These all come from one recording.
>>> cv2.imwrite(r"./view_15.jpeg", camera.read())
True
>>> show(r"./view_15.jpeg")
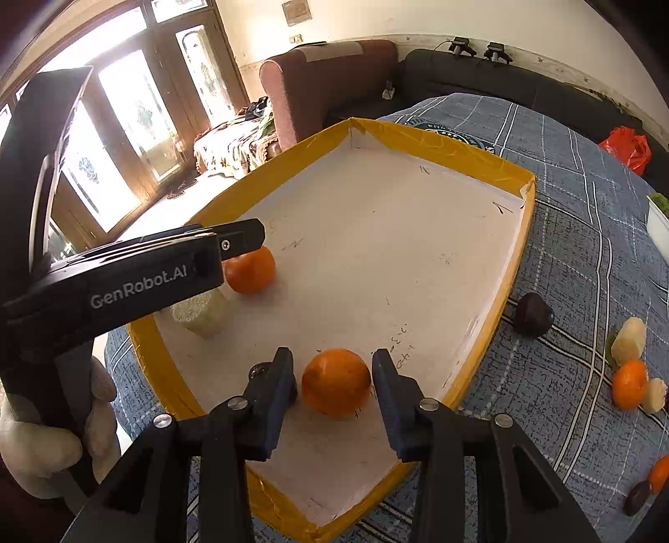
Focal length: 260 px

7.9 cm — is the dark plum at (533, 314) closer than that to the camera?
Nope.
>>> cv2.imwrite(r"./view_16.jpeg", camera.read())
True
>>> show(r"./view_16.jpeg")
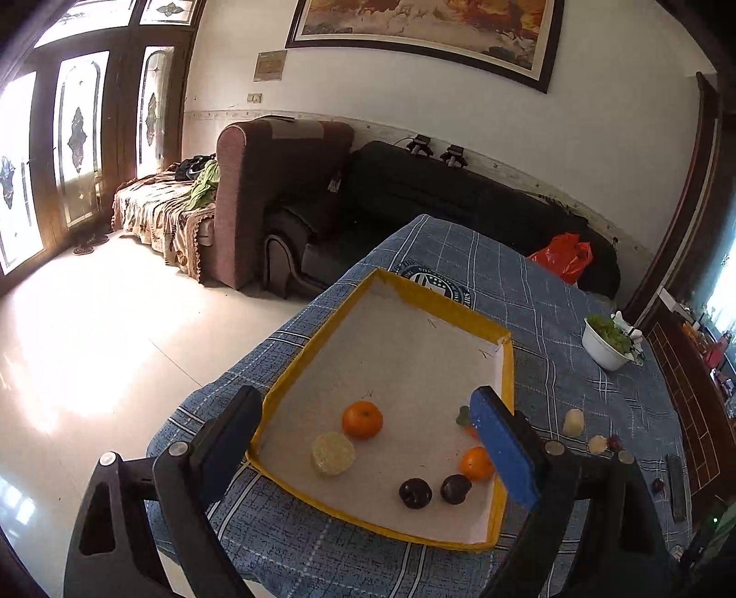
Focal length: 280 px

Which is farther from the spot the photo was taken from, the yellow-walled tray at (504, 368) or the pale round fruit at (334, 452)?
The yellow-walled tray.
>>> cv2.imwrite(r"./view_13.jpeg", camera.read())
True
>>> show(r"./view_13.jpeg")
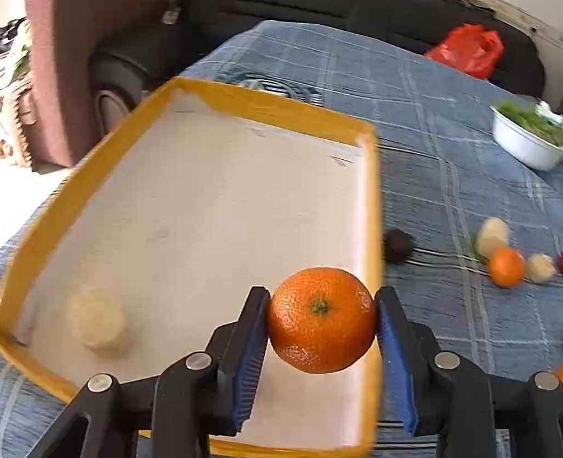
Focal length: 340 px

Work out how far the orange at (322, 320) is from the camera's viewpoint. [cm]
About 10.2 cm.
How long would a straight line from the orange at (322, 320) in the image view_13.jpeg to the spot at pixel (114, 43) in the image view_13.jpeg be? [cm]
About 146.7 cm.
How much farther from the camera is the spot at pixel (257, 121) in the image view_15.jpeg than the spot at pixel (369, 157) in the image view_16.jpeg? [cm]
25.1 cm.
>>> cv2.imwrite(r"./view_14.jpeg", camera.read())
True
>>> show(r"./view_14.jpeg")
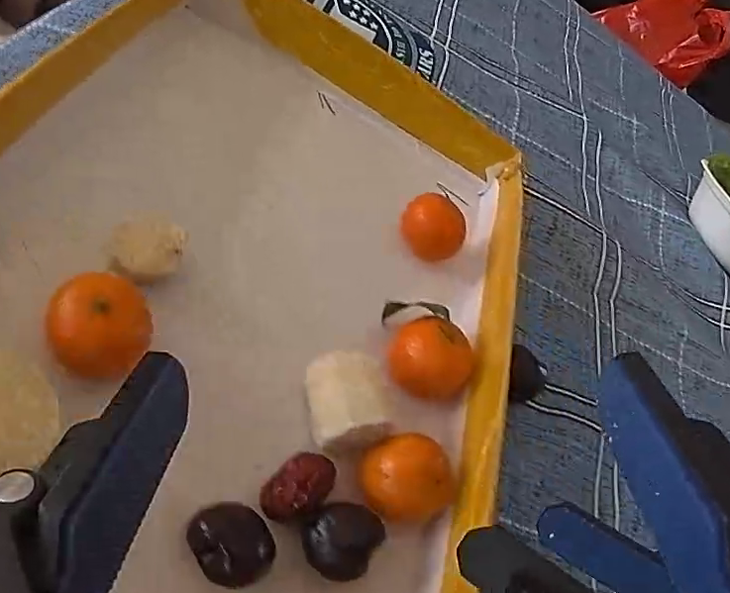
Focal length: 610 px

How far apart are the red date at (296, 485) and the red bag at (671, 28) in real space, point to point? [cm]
About 122.3 cm.
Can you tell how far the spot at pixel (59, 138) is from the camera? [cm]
About 23.7 cm.
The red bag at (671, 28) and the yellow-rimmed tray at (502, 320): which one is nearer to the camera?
The yellow-rimmed tray.
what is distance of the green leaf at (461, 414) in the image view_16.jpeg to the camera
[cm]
About 29.8 cm.
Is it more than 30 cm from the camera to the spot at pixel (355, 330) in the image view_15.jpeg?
Nope.
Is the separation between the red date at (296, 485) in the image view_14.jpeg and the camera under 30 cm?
Yep.
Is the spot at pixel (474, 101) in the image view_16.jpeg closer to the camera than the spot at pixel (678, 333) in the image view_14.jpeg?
Nope.
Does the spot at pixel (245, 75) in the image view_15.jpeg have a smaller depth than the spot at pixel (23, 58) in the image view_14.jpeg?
Nope.
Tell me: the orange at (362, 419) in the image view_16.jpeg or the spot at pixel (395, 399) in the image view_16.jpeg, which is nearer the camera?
The orange at (362, 419) in the image view_16.jpeg.
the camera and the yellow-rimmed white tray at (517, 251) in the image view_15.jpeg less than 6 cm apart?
Nope.
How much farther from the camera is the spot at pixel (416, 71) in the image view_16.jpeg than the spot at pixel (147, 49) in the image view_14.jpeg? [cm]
104.4 cm.
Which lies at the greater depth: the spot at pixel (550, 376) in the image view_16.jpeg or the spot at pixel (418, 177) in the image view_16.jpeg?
The spot at pixel (418, 177) in the image view_16.jpeg.
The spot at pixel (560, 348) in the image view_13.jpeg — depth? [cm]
About 21.8 cm.
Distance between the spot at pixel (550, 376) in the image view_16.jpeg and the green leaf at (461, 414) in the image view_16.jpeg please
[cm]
About 20.9 cm.
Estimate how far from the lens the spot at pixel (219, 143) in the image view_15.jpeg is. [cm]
About 172.6 cm.
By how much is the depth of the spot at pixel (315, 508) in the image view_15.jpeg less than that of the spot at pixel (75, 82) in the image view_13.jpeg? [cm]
99.6 cm.
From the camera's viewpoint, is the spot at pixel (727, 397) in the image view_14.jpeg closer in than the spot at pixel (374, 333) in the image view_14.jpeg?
Nope.
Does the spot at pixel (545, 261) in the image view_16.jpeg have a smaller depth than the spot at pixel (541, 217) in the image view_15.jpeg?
Nope.
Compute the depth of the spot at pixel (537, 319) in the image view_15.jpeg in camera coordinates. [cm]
About 12.2 cm.
